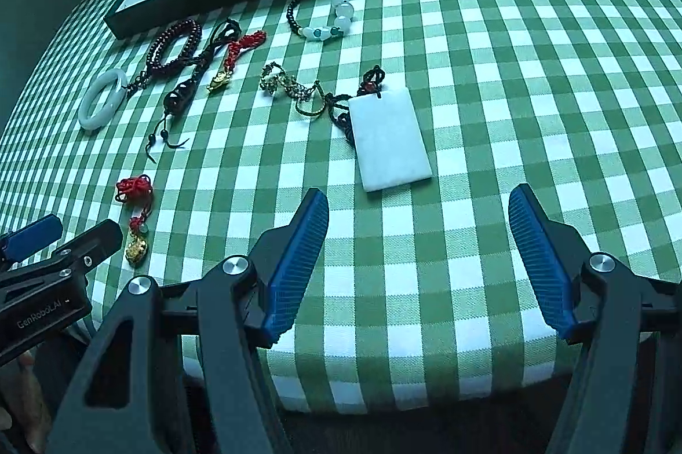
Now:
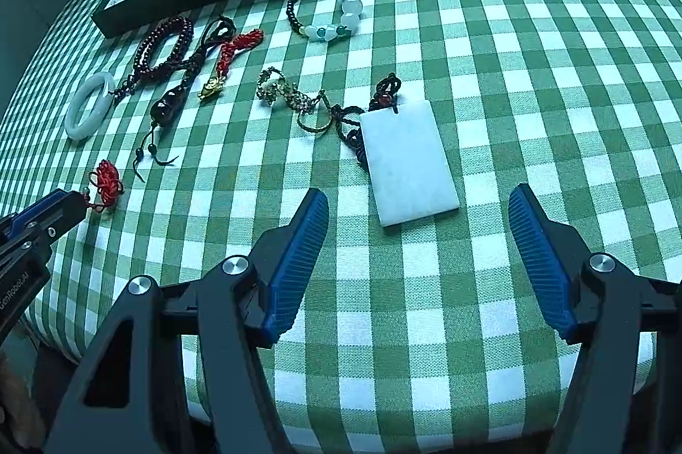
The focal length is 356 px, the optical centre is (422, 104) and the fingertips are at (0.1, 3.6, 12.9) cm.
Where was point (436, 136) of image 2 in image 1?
[413, 118]
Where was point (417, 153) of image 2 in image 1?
[397, 131]
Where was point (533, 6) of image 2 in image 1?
[505, 9]
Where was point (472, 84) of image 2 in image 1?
[447, 75]
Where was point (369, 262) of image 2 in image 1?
[354, 223]
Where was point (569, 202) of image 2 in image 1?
[531, 174]
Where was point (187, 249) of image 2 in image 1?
[194, 217]
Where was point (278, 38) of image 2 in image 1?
[279, 38]
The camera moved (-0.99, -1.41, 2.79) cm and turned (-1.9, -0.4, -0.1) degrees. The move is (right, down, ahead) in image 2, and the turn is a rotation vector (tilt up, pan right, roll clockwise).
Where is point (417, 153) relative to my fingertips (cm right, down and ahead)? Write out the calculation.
In image 1: (397, 131)
Lens distortion: small
Without the rotation = (397, 131) rotated by (1.9, 0.4, 0.1) degrees = (400, 119)
Disparity in y = 119 - 153 = -34 px
Pixels from centre = 119 - 104 = 15 px
Depth = (focal length * move down - pixels from centre * move ahead) / disparity = (356 * (-1.41) - 15 * 2.79) / (-34) = (-501.96 - 41.85) / (-34) = -543.81 / (-34) = 16.0 cm
Right of the camera = (x - centre x) * depth / focal length = (417 - 422) * 16.0 / 356 = -0.2 cm
Down from the camera = (y - centre y) * depth / focal length = (153 - 104) * 16.0 / 356 = 2.2 cm
Offset = (right, down, depth) - fingertips = (-0.2, 2.2, 16.0) - (0.1, 3.6, 12.9) = (-0.3, -1.4, 3.1) cm
Would the fingertips close on that exact spot? no
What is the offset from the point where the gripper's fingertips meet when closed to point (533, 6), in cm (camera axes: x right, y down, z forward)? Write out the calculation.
In image 1: (505, 9)
Lens distortion: too large to triangulate
Depth by eye: about 22.2 cm
Right of the camera: about 7.4 cm
Down from the camera: about -6.5 cm
Offset = (right, down, depth) - fingertips = (7.4, -6.5, 22.2) - (0.1, 3.6, 12.9) = (7.3, -10.1, 9.3) cm
Would the fingertips close on that exact spot? no
